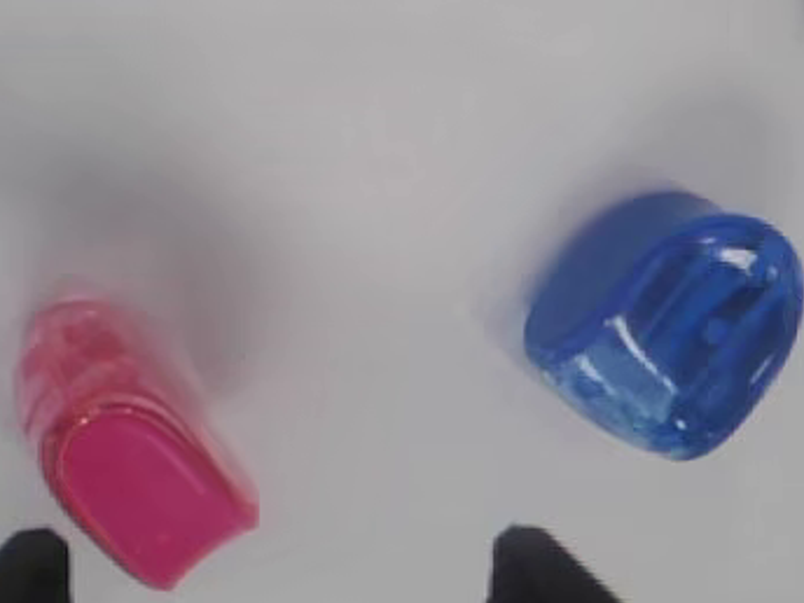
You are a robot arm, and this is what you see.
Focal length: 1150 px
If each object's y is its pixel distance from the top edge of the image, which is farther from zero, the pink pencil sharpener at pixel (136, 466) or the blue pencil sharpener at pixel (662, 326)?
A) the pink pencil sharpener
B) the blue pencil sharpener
A
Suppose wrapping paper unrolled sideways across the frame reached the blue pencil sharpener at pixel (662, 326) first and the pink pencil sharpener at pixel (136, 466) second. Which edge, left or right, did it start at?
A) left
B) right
B
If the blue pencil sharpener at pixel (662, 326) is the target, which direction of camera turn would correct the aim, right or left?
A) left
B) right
B
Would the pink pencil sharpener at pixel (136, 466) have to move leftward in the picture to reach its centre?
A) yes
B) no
B
